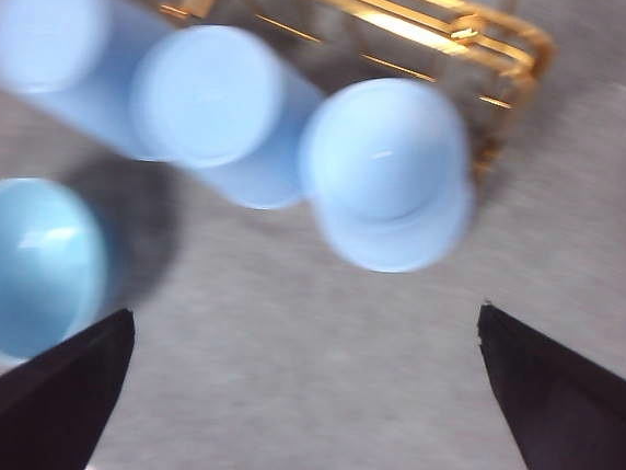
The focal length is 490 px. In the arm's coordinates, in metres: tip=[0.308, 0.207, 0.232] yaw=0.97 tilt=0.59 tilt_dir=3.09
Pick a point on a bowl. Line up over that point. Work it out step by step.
Bowl: pixel (24, 264)
Going straight down, the gripper lands at: (410, 290)
Offset right in the picture ≈ -0.285 m
Offset up in the picture ≈ 0.013 m
Picture right, in the arm's axes = (cos(yaw), sin(yaw)) = (cos(0.97), sin(0.97)) = (0.565, 0.825)
Picture up, in the arm's axes = (-sin(yaw), cos(yaw)) = (-0.825, 0.565)
Move = offset right · picture right + offset up · picture up = -0.285 · (0.565, 0.825) + 0.013 · (-0.825, 0.565) = (-0.172, -0.228) m
Goal = tip + move = (0.308, 0.207) + (-0.172, -0.228) = (0.136, -0.021) m
Length of the move = √((-0.172)² + (-0.228)²) = 0.286 m
Already lined up (within 0.02 m)? 0.286 ≥ 0.02, so no
